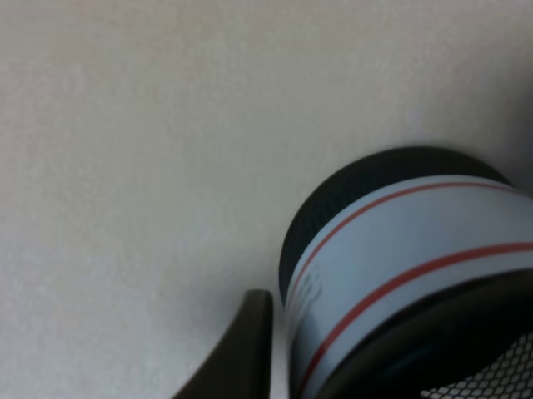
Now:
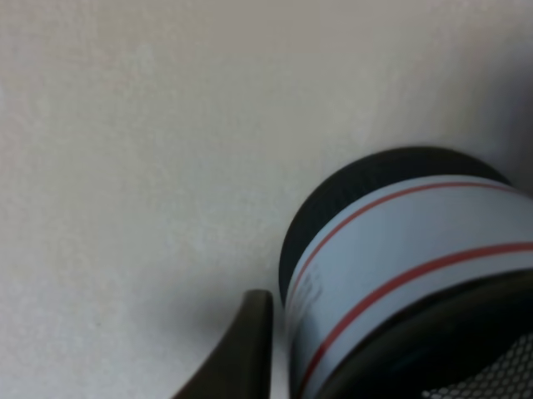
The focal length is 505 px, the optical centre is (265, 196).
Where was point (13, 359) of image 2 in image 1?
[76, 323]
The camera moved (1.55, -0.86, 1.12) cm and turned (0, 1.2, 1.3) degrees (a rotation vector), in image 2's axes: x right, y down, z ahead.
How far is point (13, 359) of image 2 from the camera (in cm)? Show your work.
In image 1: (76, 323)
Lens distortion: small
With the camera's turn undone = (76, 323) rotated by (0, -1.2, -1.3) degrees = (67, 328)
Disparity in x = 67 - 13 = 54 px
Pixels from centre = 67 - 265 = -198 px
Depth = (focal length · move right - pixels from centre · move ahead) / disparity = (505 · 1.55 - (-198) · 1.12) / 54 = (782.75 - (-221.76)) / 54 = 1004.51 / 54 = 18.6 cm
